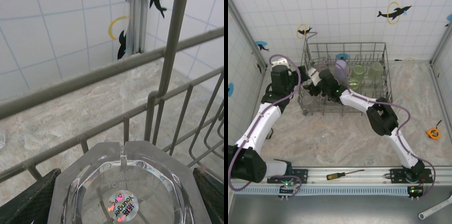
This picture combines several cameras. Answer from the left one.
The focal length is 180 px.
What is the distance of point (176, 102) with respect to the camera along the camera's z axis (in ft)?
1.168

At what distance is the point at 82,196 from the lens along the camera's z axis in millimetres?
84

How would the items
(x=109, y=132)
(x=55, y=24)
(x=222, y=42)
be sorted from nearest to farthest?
(x=109, y=132)
(x=222, y=42)
(x=55, y=24)

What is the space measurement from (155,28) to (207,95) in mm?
227

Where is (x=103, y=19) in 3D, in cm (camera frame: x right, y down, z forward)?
(-2.0, -23.3, 45.8)

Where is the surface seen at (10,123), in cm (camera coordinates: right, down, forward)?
(-18.1, 2.0, 33.7)

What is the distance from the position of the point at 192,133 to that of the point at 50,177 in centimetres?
16.7

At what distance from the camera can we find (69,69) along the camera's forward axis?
1.621 ft

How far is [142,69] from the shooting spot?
1.462 ft

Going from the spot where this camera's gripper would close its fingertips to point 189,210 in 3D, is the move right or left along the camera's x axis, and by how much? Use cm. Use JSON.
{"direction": "right", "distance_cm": 2.3}

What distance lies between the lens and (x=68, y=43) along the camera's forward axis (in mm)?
449

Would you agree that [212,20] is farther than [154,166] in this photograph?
Yes

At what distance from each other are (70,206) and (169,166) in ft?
0.156

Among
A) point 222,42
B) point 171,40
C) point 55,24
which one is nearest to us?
point 171,40

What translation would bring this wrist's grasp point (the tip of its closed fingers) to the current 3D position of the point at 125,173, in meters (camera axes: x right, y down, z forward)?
(-0.002, -0.005, -0.005)

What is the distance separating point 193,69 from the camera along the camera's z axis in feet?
1.371

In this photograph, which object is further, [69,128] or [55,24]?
[55,24]

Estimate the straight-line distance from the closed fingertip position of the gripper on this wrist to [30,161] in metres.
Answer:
0.051

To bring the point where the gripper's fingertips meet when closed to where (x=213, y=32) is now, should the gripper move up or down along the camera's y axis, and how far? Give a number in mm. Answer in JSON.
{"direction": "up", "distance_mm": 74}

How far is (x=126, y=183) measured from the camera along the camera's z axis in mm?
90

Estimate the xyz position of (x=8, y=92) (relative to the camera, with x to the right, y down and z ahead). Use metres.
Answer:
(-0.244, -0.045, 0.443)

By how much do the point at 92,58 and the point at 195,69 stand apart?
0.273 meters

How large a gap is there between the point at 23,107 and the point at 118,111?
0.284 metres

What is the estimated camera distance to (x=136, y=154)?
9.1 centimetres

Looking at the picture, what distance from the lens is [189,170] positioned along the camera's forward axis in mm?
82

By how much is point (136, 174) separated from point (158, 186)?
0.040 feet

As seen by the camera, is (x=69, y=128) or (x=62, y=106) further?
(x=62, y=106)
